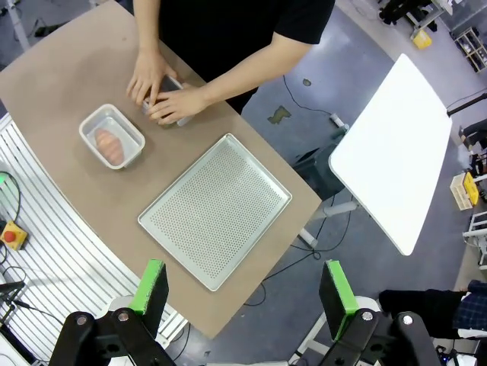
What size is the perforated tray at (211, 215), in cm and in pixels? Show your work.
True size ≈ 40.2 cm
Edge pixels: (174, 256), (263, 166)
Apparent size = √((263 − 174)² + (256 − 166)²) = 127 px
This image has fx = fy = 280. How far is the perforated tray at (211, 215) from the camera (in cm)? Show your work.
Distance = focal length × true size ÷ apparent size = 280 × 40.2 ÷ 127 = 88.6 cm
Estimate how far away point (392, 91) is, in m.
1.283
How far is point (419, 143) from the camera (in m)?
1.270
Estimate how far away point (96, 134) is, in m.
0.741
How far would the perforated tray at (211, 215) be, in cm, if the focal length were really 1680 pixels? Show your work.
Distance = focal length × true size ÷ apparent size = 1680 × 40.2 ÷ 127 = 531.8 cm
